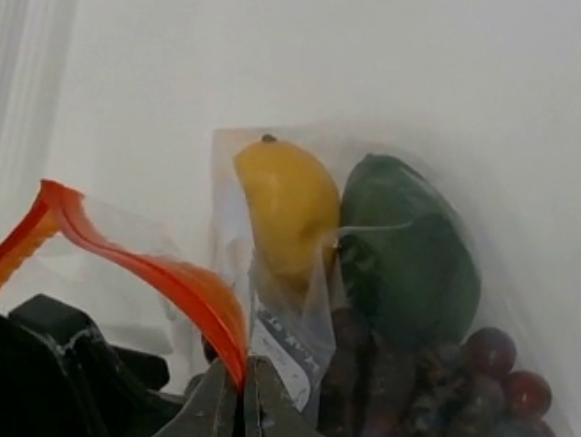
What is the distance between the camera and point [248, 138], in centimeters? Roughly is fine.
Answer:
Maybe 41 cm.
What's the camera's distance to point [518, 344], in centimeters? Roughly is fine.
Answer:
Looks like 31 cm.
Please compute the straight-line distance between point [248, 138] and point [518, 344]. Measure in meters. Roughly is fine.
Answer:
~0.19 m
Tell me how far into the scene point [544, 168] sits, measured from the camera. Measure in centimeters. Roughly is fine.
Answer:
I'd say 34 cm.
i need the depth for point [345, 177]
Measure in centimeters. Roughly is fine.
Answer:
It's 38 cm away.
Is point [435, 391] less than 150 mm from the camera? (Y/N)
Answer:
N
